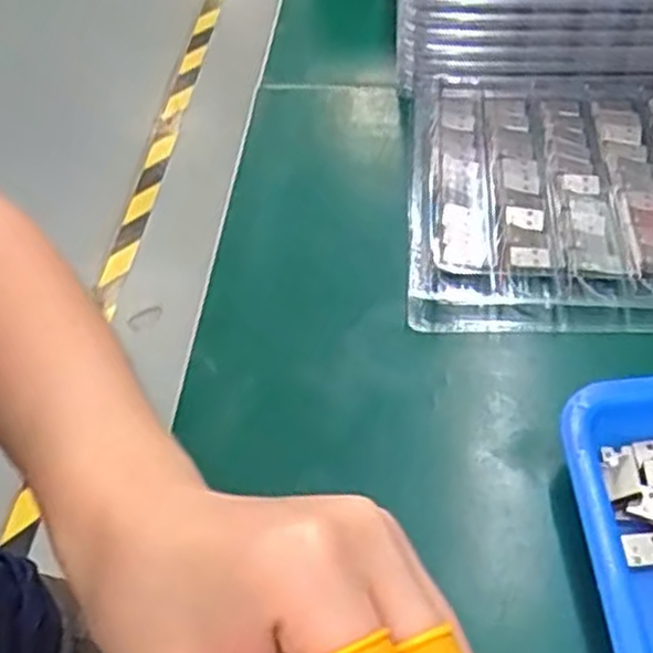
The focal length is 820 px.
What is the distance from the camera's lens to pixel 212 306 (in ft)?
1.211

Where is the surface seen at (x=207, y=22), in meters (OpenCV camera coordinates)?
(-0.280, -0.737, 2.153)

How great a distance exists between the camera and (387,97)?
1.551ft

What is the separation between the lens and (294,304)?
374mm

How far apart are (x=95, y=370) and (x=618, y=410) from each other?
0.182 metres

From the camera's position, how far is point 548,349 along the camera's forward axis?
0.336 m

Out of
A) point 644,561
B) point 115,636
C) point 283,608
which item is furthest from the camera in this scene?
point 644,561

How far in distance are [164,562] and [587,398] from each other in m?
0.158

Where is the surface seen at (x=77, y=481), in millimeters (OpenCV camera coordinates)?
(-71, 45, 247)

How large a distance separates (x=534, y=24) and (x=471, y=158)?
8.5cm

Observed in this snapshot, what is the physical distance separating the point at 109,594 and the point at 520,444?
0.159 metres

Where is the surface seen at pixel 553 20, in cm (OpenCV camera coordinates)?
(11.9, -15.8, 43.1)

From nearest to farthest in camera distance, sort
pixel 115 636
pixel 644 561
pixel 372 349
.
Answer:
pixel 115 636, pixel 644 561, pixel 372 349

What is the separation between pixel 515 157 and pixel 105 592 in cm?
28.8

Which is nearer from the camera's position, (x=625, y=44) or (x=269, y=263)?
(x=269, y=263)

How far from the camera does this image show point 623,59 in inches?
17.20

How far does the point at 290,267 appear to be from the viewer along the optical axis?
39.1cm

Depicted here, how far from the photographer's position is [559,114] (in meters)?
0.431

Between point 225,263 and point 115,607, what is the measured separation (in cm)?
20.5

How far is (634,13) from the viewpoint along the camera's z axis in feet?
1.387

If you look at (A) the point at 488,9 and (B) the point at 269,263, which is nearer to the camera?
(B) the point at 269,263

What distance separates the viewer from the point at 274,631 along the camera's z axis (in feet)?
0.587

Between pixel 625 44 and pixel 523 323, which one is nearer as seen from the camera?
pixel 523 323
